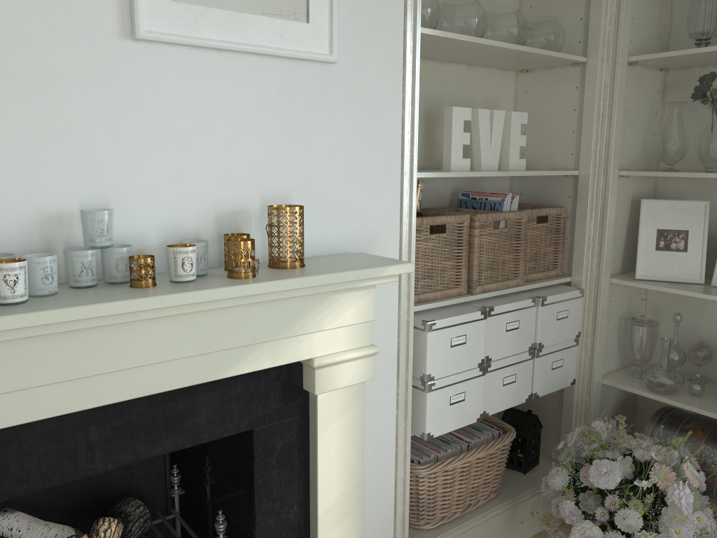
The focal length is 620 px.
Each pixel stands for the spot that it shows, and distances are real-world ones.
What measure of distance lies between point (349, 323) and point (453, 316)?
0.54m

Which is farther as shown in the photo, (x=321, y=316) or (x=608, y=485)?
(x=608, y=485)

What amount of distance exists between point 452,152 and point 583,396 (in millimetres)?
1154

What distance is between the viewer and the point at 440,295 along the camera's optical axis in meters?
2.01

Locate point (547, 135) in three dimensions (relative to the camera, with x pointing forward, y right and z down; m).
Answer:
(2.45, 0.75, -0.53)

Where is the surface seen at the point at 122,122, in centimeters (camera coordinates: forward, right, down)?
(126, -48, -30)

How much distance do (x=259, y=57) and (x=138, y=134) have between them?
0.34m

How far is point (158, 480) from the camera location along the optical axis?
172 cm

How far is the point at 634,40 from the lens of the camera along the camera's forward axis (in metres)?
2.30

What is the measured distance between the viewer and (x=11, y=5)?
43.7 inches

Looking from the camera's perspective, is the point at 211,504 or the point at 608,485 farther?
the point at 608,485

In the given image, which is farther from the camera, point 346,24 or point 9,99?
point 346,24

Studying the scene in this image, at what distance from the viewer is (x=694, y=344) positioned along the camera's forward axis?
95.6 inches

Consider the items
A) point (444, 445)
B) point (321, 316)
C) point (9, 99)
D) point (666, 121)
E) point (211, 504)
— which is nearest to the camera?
point (9, 99)

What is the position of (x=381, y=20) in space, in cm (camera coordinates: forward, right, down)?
(162, 6, -65)

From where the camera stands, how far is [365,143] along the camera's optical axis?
5.39 feet

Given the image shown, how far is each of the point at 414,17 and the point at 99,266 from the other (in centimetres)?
105

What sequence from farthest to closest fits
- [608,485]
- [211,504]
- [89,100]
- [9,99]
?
[608,485] > [211,504] > [89,100] > [9,99]

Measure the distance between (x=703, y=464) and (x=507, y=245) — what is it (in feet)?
3.34

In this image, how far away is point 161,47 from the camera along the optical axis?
128 centimetres

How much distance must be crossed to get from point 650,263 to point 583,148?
1.65ft

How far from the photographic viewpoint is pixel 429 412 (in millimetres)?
1903

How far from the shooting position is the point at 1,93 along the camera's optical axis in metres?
1.12
